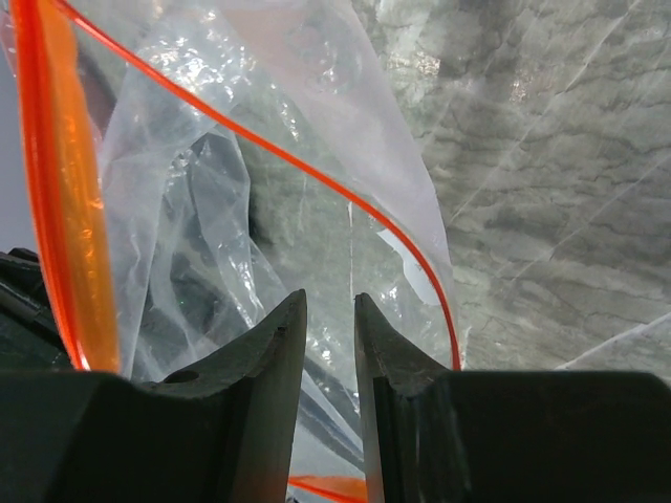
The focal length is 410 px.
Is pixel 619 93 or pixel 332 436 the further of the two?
pixel 332 436

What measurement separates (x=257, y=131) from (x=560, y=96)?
167 mm

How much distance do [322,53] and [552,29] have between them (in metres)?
0.098

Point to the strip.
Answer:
(52, 189)

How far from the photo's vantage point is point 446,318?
0.703ft

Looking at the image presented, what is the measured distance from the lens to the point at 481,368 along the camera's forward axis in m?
0.217

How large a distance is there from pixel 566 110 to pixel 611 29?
2.4cm

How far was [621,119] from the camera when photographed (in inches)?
4.61

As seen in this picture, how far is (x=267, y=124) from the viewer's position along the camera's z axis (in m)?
0.231

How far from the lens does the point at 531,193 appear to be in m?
0.147

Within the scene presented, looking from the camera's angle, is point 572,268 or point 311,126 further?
point 311,126

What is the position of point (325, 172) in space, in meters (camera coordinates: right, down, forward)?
(-0.010, -0.041, 0.220)

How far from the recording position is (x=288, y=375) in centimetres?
11.4

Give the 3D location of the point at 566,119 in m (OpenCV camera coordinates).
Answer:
(0.069, -0.040, 0.127)

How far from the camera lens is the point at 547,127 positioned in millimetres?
131

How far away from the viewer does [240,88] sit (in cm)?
23.5

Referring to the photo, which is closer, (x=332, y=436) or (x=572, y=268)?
(x=572, y=268)
